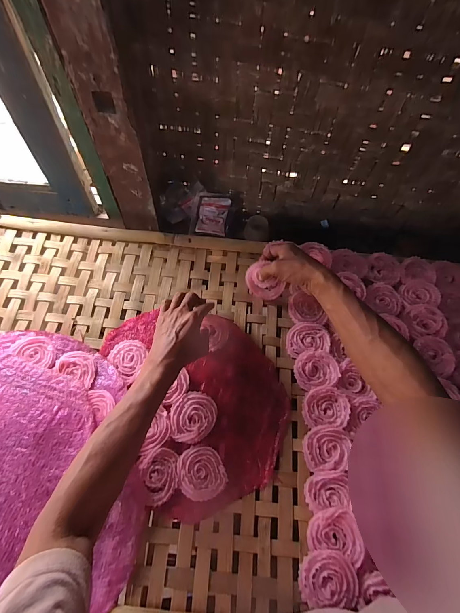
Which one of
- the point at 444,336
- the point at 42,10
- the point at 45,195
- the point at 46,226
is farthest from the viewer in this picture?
the point at 45,195

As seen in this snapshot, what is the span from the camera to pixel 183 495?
449 mm

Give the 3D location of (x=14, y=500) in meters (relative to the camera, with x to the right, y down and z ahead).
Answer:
(-0.283, 0.255, 0.409)

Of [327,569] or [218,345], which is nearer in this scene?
[327,569]

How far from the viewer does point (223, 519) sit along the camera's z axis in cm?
44.0

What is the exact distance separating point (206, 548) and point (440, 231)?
32.37 inches

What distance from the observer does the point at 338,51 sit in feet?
1.584

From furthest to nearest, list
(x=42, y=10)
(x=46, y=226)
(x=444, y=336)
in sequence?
1. (x=46, y=226)
2. (x=444, y=336)
3. (x=42, y=10)

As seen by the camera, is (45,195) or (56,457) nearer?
(56,457)

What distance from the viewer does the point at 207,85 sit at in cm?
55.5

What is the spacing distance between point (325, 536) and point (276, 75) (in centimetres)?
71.5

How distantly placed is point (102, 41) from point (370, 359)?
0.569 m

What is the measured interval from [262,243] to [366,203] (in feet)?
0.964

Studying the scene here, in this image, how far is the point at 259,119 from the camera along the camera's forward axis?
0.595 m

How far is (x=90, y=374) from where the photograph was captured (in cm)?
50.8

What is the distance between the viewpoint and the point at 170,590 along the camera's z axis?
0.401 metres

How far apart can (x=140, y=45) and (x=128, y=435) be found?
0.600 m

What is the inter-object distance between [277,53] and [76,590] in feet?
2.355

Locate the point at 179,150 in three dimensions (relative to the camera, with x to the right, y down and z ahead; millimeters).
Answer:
(-110, -340, 678)

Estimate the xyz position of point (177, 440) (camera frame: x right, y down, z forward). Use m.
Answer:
(-0.081, 0.205, 0.478)

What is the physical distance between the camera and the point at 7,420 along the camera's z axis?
1.469 ft

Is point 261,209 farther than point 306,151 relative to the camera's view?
Yes

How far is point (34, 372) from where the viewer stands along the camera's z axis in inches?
19.27
